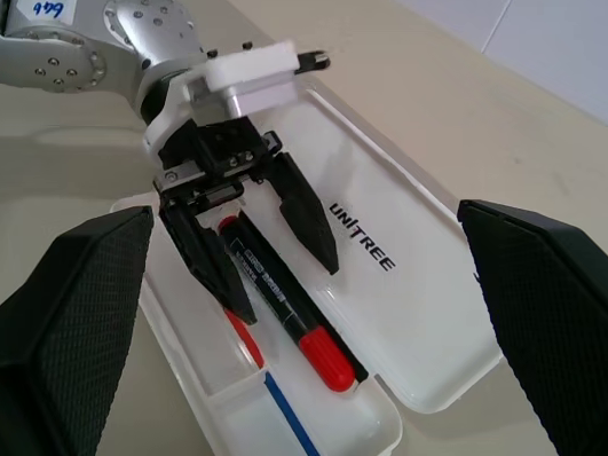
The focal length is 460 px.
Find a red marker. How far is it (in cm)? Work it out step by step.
Position in the image: (265, 269)
Endpoints: (226, 217), (351, 386)
Size in the image = √((351 - 226)² + (386 - 217)²) = 210 px
Actual size ≈ 12.8 cm
Depth = focal length · actual size / size in the image = 460 · 12.8 / 210 = 28.0 cm
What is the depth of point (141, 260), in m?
0.10
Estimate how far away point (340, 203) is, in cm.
28.9
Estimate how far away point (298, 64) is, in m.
0.22
